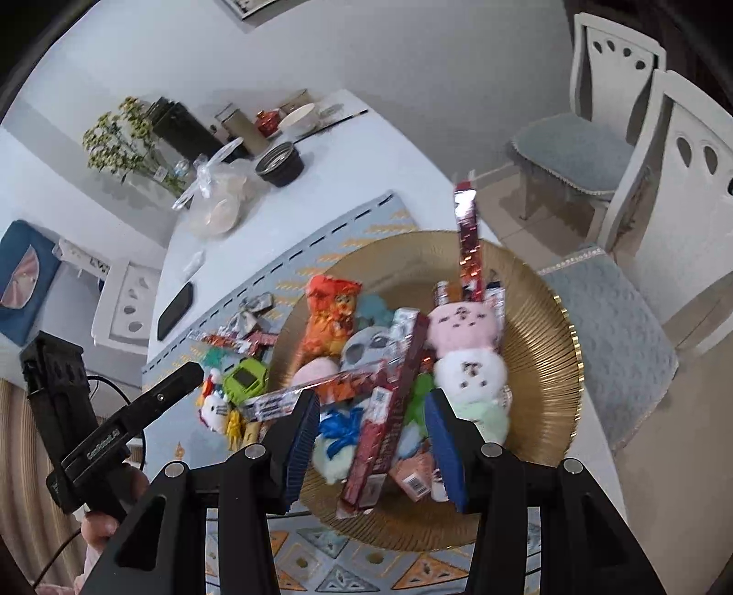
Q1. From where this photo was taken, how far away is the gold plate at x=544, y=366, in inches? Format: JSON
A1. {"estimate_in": 7.2}

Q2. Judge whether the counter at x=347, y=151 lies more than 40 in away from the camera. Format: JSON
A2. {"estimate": false}

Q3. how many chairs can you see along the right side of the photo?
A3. there are two chairs on the right.

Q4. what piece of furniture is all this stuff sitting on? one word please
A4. table

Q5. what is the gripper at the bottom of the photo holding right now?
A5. it isn't holding anything, its jaws are open.

